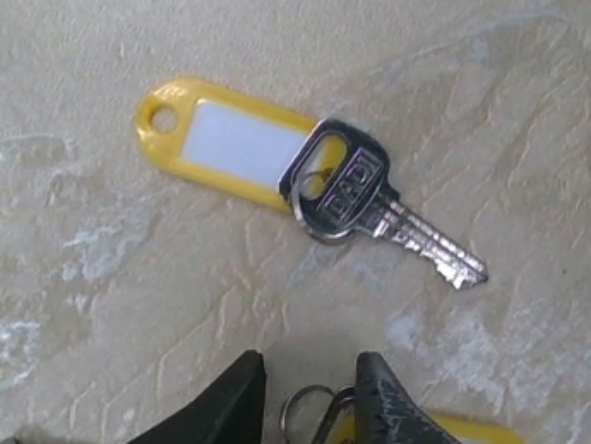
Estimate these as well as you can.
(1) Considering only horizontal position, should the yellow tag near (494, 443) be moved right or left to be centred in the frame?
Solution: left
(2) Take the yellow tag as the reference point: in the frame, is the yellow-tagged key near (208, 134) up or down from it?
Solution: up
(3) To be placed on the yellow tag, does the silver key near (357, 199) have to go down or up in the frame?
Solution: down
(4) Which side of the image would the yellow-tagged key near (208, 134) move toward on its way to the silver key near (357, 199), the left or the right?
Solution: right
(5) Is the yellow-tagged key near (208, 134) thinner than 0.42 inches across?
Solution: No.
